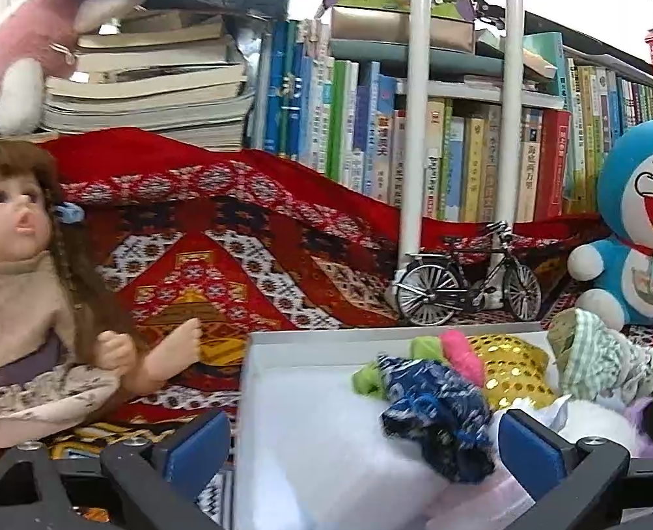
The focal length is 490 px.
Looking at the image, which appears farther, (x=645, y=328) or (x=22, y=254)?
(x=645, y=328)

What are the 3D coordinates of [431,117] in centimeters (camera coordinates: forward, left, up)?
(49.4, -10.9, 15.9)

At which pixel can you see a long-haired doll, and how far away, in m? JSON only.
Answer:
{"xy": [12, 291], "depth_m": 0.275}

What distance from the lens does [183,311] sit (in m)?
0.425

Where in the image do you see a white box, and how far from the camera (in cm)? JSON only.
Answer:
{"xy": [266, 369], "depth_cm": 37.1}

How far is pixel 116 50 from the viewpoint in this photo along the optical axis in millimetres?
413

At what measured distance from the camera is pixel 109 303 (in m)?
0.309

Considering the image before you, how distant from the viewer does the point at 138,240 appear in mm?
426

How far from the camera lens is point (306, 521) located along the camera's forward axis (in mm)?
183

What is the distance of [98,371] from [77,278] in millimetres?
69

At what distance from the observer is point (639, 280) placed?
44.0 cm

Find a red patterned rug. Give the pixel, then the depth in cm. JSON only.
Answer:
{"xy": [253, 252], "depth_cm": 45.5}

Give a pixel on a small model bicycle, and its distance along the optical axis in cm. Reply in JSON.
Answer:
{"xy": [461, 278], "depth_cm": 47.5}

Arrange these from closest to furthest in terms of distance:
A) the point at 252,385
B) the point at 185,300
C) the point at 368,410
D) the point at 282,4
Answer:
the point at 368,410 < the point at 252,385 < the point at 282,4 < the point at 185,300

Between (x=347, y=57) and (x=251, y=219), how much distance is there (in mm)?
191

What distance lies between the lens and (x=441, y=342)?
12.19 inches

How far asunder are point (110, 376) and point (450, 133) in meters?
0.429

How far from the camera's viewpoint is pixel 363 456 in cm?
19.5

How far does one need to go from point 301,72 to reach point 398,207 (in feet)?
0.555

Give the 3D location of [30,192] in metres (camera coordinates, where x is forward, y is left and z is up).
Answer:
(0.300, 0.212, 0.054)
